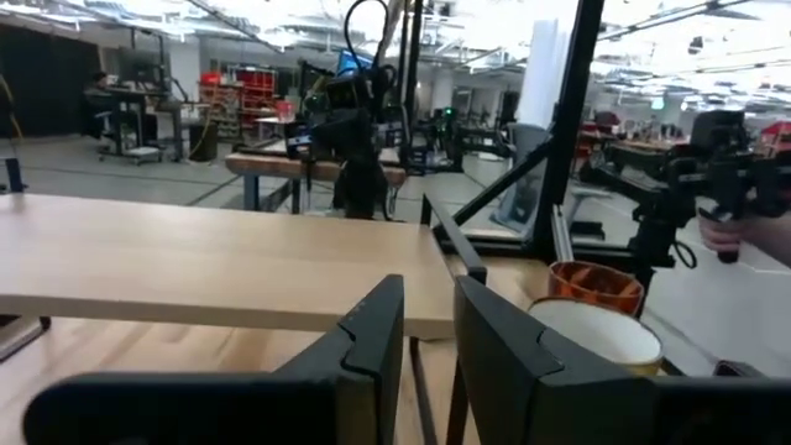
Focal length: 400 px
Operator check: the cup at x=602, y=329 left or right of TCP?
right
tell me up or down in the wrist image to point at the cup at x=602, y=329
down
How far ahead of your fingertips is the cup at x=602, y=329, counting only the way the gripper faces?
15.7 centimeters
